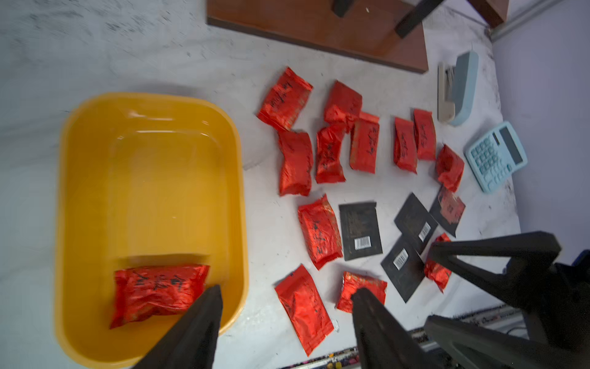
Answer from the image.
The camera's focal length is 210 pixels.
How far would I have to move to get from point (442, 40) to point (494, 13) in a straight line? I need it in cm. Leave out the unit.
26.1
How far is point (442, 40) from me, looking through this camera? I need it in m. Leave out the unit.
0.535
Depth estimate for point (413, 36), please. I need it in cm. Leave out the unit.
46.7
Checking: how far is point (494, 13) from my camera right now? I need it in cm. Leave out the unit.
31.2
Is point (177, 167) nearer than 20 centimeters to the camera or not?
No
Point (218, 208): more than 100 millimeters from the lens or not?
Yes
